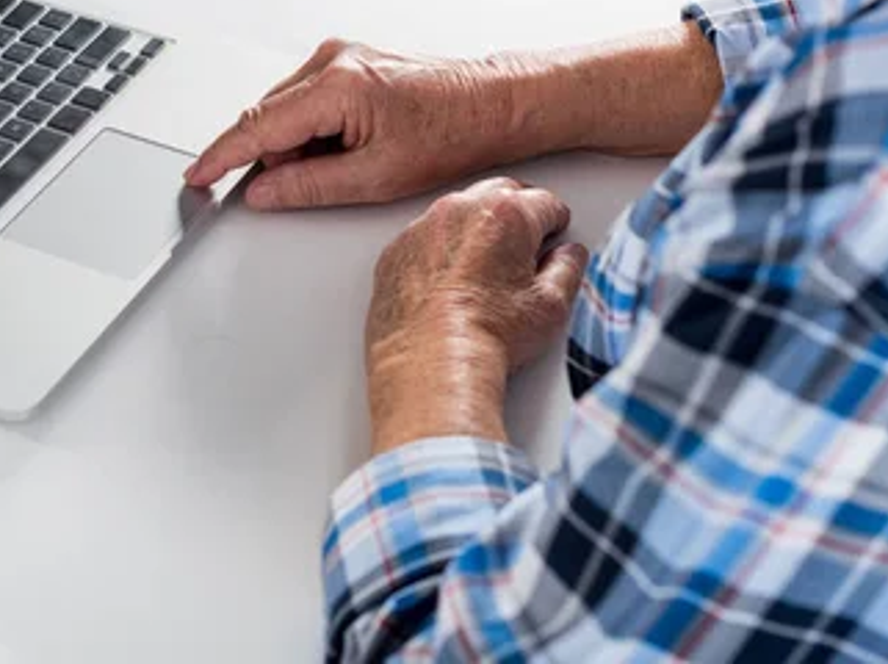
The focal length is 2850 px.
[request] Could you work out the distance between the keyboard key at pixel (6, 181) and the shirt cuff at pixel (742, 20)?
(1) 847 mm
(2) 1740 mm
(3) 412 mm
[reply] 3
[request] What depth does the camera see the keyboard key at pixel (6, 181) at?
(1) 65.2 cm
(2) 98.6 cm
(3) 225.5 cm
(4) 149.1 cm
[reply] 4
